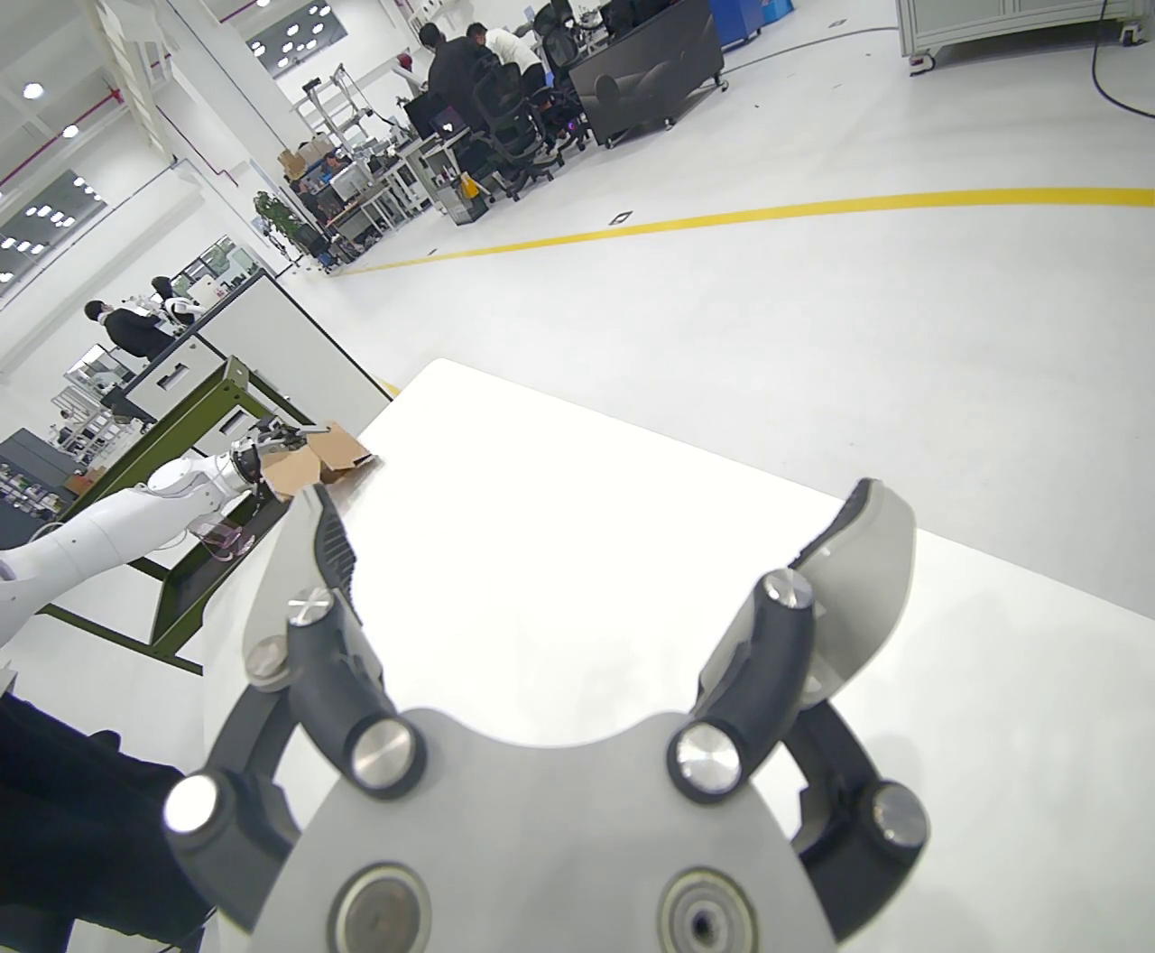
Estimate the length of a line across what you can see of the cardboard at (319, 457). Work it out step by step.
True size ≈ 14.7 cm
Edges: (269, 486), (354, 438)
Apparent size = √((354 − 269)² + (486 − 438)²) = 98 px
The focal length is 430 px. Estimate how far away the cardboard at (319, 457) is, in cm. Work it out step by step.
Distance from the camera = focal length × true size / apparent size = 430 × 14.7 / 98 = 64.5 cm
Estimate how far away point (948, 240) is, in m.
1.22
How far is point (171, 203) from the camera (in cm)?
478.5
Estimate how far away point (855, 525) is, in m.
0.08
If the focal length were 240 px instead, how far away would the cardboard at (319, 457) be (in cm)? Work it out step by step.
Distance from the camera = focal length × true size / apparent size = 240 × 14.7 / 98 = 36.0 cm
